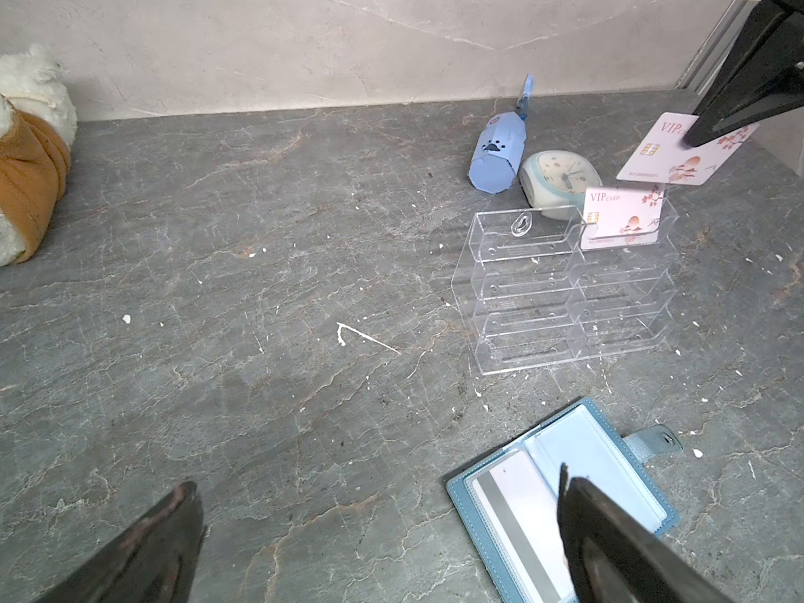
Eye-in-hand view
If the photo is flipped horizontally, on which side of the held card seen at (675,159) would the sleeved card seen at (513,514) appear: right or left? right
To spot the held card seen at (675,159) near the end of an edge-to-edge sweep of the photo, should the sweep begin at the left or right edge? left
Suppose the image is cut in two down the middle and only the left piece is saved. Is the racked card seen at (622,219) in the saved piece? no
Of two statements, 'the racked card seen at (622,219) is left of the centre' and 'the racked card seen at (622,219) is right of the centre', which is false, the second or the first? the first
